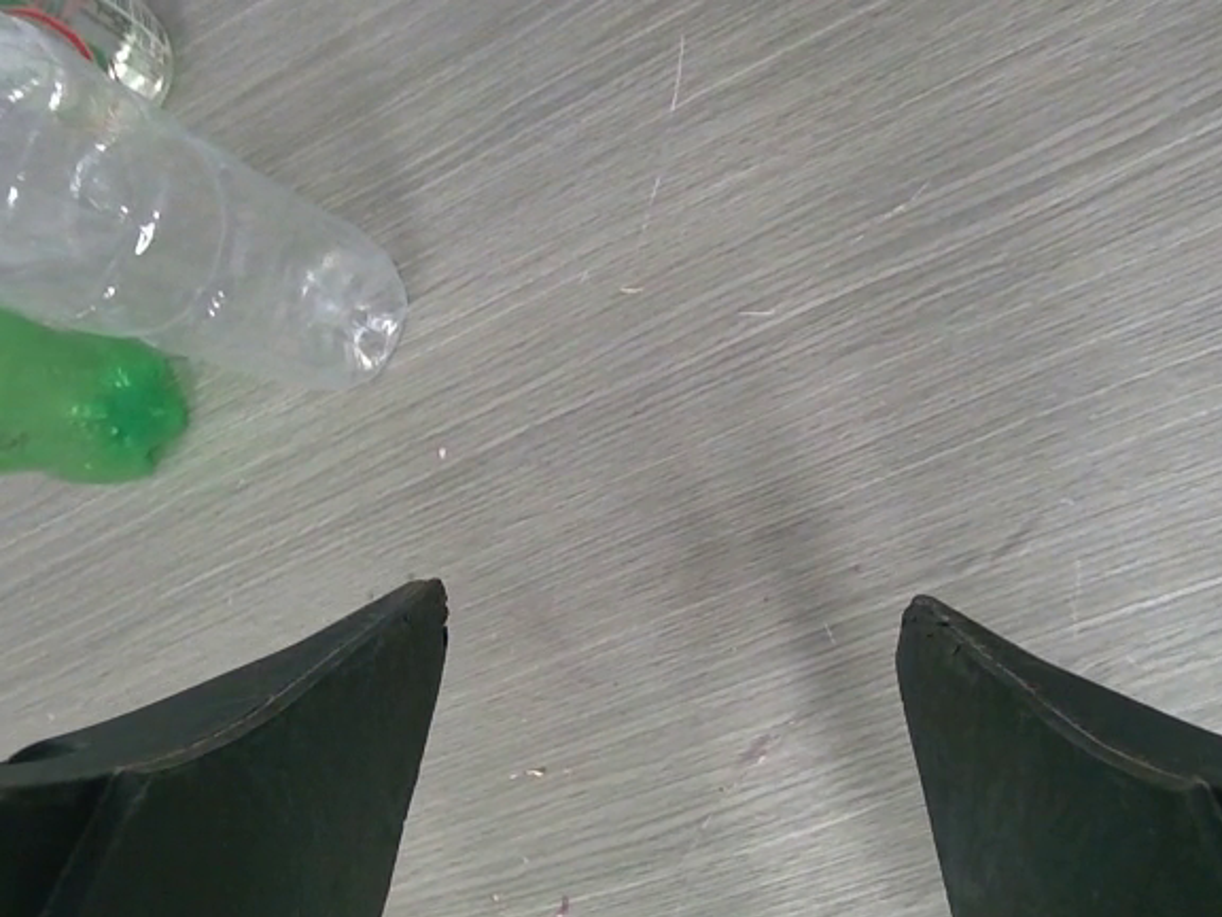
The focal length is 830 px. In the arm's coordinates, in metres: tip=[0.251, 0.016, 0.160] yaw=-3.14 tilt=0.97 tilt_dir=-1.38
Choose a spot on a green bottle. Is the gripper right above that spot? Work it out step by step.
Green bottle: pixel (92, 404)
Where the gripper would land: (782, 588)
Gap right in the image ~ -0.254 m
Gap up in the image ~ 0.066 m
Image right, in the arm's axes = (cos(yaw), sin(yaw)) = (cos(-3.14), sin(-3.14)) = (-1.000, -0.002)
Image up, in the arm's axes = (-sin(yaw), cos(yaw)) = (0.002, -1.000)
Move = gap right * image right + gap up * image up = -0.254 * (-1.000, -0.002) + 0.066 * (0.002, -1.000) = (0.254, -0.065) m
Target = tip + move = (0.251, 0.016) + (0.254, -0.065) = (0.505, -0.049) m
Distance to move = sqrt(0.254**2 + (-0.065)**2) = 0.262 m
Lined up (within 0.02 m)? 0.262 >= 0.02, so no
